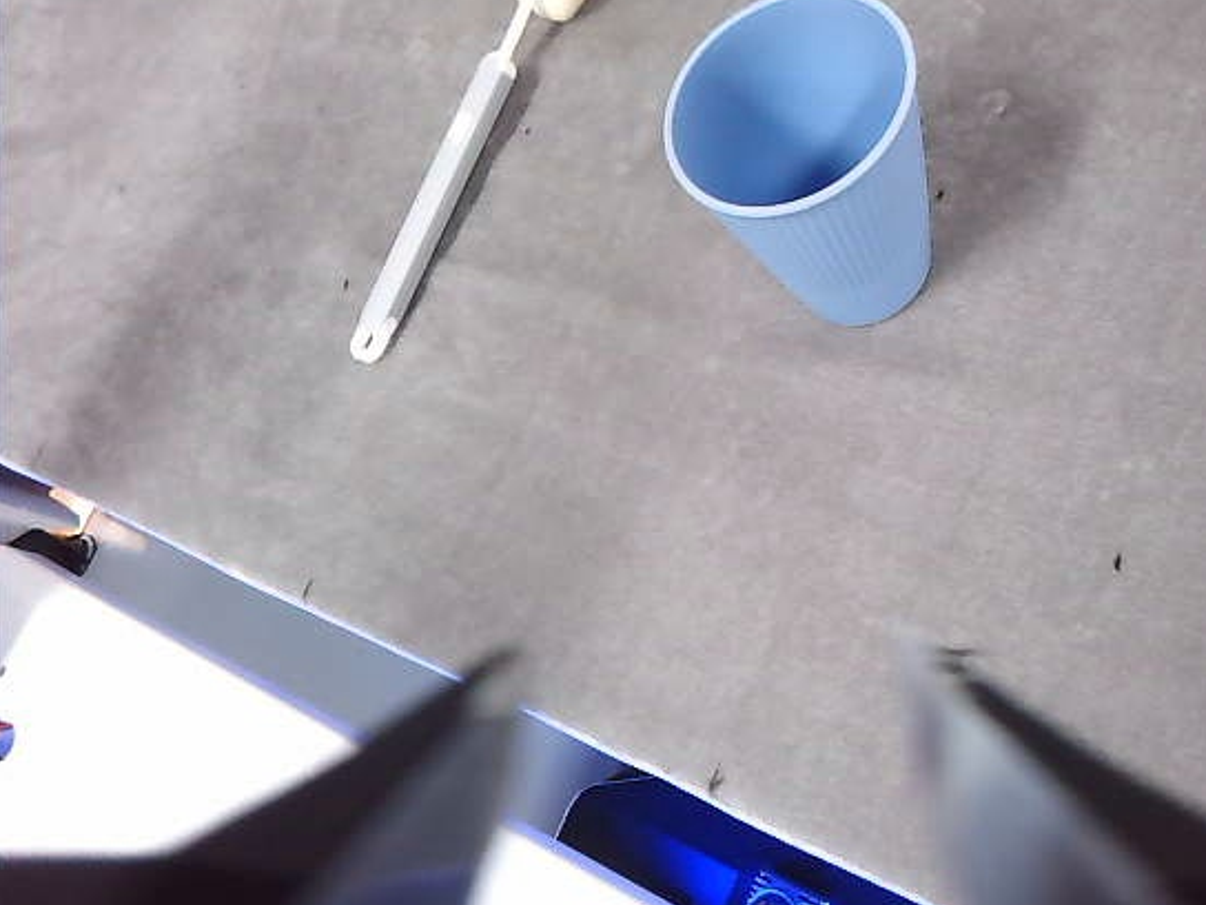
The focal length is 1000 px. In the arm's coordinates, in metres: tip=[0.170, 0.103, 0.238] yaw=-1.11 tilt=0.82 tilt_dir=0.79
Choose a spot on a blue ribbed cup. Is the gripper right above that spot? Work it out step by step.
Blue ribbed cup: at (790, 112)
Spot straight below the gripper: (943, 804)
Offset right in the image ≈ -0.027 m
Offset up in the image ≈ 0.237 m
Image right, in the arm's axes = (cos(yaw), sin(yaw)) = (cos(-1.11), sin(-1.11)) = (0.445, -0.896)
Image up, in the arm's axes = (-sin(yaw), cos(yaw)) = (0.896, 0.445)
Move = offset right * image right + offset up * image up = -0.027 * (0.445, -0.896) + 0.237 * (0.896, 0.445) = (0.200, 0.130) m
Goal = tip + move = (0.170, 0.103) + (0.200, 0.130) = (0.370, 0.233) m
Length of the move = sqrt(0.200^2 + 0.130^2) = 0.239 m
Lined up (within 0.02 m)? 0.239 >= 0.02, so no
